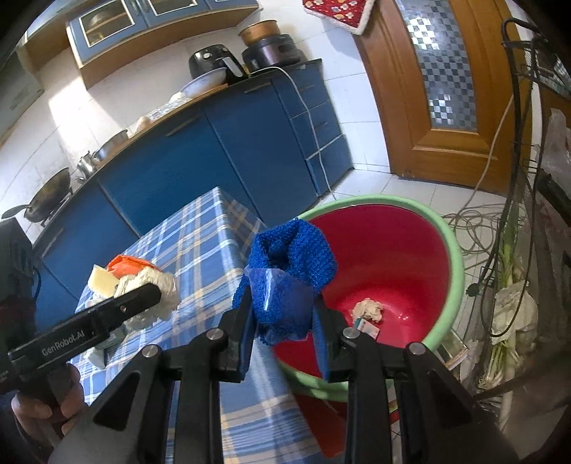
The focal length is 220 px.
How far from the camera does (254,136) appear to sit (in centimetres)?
87.6

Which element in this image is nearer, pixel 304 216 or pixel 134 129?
pixel 304 216

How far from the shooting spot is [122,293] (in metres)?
0.138

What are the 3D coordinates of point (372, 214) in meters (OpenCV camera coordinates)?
(0.124, -0.030, 0.285)

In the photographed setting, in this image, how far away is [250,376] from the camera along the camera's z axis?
0.144 meters

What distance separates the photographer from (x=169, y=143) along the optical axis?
657 millimetres

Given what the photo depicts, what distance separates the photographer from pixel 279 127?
3.105 ft

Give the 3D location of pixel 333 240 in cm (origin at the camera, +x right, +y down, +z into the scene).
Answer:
(7.7, 0.6, 32.9)

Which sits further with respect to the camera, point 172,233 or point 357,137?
point 357,137

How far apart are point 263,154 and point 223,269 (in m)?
0.787

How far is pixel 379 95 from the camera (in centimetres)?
84.6

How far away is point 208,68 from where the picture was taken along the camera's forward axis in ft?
2.592

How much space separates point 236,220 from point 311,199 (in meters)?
0.782

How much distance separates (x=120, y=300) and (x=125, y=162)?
684 millimetres

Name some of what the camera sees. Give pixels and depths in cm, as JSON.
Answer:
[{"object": "paper wad", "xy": [368, 309], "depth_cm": 37.6}, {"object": "blue knitted cloth", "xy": [293, 264], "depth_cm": 11.1}]

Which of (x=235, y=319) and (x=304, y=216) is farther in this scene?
(x=304, y=216)

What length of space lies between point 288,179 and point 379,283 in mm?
796

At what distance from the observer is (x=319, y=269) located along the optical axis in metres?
0.112
